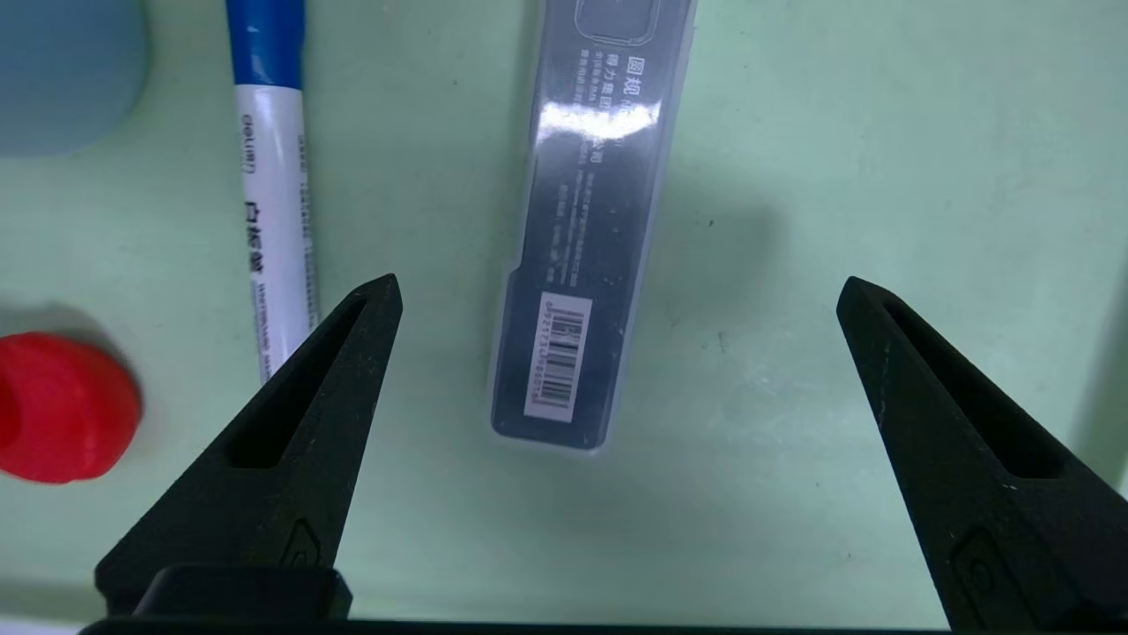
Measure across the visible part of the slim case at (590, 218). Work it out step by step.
True size ~ 3.1 cm
Endpoints: (526, 209), (649, 227)
Size in pixels = sqrt((649 - 526)**2 + (227 - 209)**2) = 124 px
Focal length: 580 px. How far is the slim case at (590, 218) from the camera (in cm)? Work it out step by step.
Distance = focal length * true size / size in pixels = 580 * 3.1 / 124 = 14.5 cm
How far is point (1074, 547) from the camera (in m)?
0.068
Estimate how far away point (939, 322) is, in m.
0.155
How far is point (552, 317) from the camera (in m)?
0.149
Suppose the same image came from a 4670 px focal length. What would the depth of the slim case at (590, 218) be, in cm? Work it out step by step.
Distance = focal length * true size / size in pixels = 4670 * 3.1 / 124 = 116.8 cm
